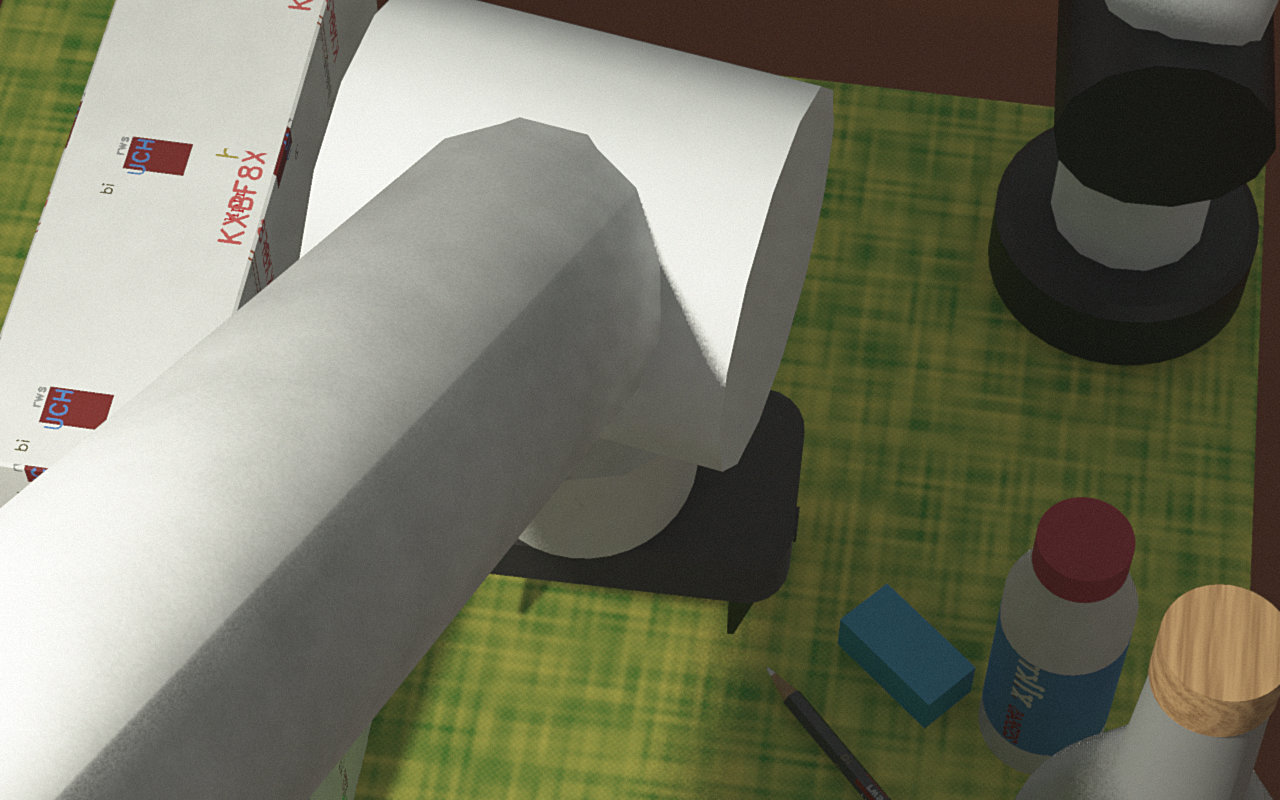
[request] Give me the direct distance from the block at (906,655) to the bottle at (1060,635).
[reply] Roughly 8.9 cm
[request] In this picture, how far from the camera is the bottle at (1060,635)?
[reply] Roughly 89.5 cm
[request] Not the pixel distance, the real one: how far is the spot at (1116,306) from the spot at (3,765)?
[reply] Roughly 69.5 cm
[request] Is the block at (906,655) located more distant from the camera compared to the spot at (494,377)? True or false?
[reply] True
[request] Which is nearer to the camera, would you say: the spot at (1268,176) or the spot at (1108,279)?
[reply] The spot at (1108,279)
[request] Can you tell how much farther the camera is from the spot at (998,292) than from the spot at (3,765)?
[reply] Roughly 68.2 cm
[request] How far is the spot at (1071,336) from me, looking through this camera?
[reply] Roughly 104.8 cm
